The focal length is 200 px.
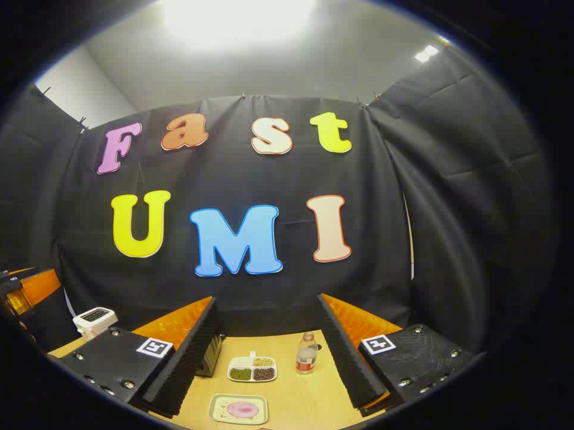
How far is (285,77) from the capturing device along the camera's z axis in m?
1.337

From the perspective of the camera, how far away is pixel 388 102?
0.807 metres

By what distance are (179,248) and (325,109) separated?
1098 mm

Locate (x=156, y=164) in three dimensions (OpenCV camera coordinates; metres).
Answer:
(-0.574, -0.264, 0.684)

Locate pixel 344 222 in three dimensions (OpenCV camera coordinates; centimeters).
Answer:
(24.4, 3.5, 78.5)

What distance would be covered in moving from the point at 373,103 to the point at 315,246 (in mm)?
1053

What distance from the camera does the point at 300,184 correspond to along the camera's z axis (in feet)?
2.560

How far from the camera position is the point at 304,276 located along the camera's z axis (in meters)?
0.721

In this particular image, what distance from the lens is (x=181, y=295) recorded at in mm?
627

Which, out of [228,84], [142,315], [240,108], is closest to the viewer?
[142,315]

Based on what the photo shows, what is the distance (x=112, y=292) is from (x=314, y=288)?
3.048ft

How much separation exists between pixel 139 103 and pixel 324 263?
8.408ft

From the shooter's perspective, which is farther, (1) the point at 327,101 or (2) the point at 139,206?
(1) the point at 327,101

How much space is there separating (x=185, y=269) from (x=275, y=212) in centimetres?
44.2

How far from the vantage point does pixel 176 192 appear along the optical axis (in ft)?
2.241

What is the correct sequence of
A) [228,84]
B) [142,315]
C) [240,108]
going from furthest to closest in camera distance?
[228,84], [240,108], [142,315]

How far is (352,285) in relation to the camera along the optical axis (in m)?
0.749

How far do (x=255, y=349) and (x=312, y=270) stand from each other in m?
0.436

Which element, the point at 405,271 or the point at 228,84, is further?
the point at 228,84

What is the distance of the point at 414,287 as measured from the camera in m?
0.695

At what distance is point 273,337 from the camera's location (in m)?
0.658

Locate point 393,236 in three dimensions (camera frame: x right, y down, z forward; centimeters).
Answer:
(48.9, 10.5, 77.8)

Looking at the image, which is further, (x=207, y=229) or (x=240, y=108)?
(x=240, y=108)
